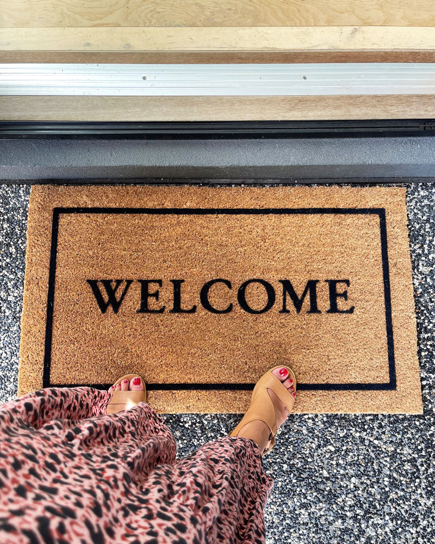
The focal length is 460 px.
Operator: How do the point at (428,230) and the point at (99,436) compare, which is closer to the camera?
Robot: the point at (99,436)
Operator: Does the tan doormat near (223,295) lie beyond 0.56 metres of the camera?
Robot: yes
Operator: What's nearer the camera in this picture, the point at (128,224) or the point at (0,12)?
Robot: the point at (0,12)
Operator: Depth reading at the tan leather sandal near (266,403)?
Robot: approx. 0.967 metres
Operator: How far is the tan doormat near (223,295) from the tan leather sandal near (266,403)?
Robot: approx. 0.253 metres
